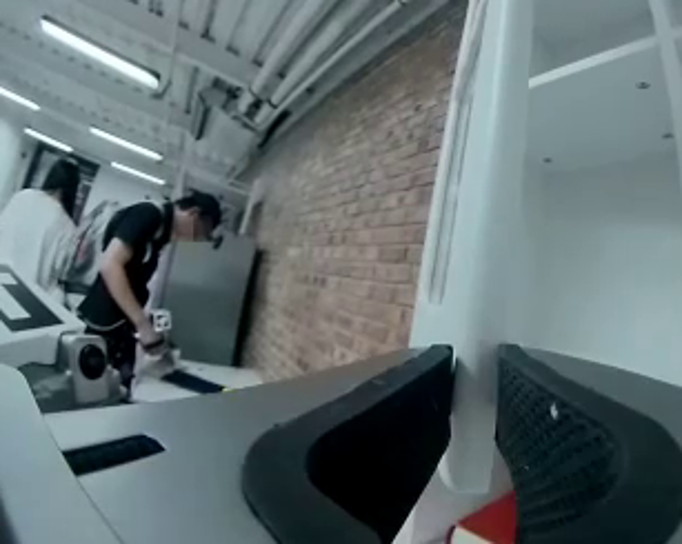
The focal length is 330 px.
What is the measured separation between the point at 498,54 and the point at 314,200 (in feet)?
5.60

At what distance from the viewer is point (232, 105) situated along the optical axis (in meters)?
3.16

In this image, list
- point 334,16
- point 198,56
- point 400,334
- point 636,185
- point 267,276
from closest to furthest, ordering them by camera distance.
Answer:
point 636,185, point 400,334, point 334,16, point 267,276, point 198,56

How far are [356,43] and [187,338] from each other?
200.8cm

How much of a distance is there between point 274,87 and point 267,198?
858 mm

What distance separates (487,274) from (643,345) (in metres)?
0.42

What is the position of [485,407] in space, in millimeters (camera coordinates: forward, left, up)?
(114, -48, -51)

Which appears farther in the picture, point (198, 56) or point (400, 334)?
point (198, 56)

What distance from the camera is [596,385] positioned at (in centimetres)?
7.1

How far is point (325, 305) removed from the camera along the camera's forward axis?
140.7 cm

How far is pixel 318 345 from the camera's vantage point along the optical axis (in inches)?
54.69

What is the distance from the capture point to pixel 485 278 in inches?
4.44

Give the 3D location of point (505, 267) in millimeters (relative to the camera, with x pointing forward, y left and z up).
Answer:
(111, -57, 0)

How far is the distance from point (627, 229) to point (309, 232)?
1477 mm

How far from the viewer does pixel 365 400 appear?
8.4 centimetres

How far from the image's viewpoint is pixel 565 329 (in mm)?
446

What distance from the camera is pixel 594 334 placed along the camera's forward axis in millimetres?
404

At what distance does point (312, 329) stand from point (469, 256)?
139.1cm

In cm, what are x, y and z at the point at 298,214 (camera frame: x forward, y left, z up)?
(194.4, 24.3, 31.5)

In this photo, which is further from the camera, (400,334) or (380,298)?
(380,298)

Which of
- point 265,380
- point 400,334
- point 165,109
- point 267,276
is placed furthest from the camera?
point 165,109

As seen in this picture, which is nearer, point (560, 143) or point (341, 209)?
point (560, 143)

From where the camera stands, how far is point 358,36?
4.707ft
